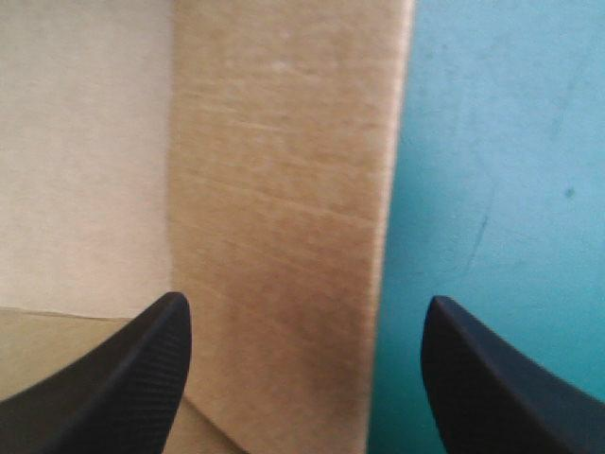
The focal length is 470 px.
Please compute the straight-line distance between the spot at pixel (105,157) and the spot at pixel (129,229). Give it in cm. Just the number.
3.8
How far off is the spot at pixel (454,199) from the spot at pixel (110,142), in cm? Just the number.
16.8
Looking at this photo, what's the depth of the spot at pixel (129,229), in cm? Just the number.
24.0
Check whether the distance from the camera to the spot at pixel (62,384) is below 3 centimetres. True or false?
False
From where this photo was taken, how far away is the spot at pixel (454,199), in cm? Just the number.
21.6
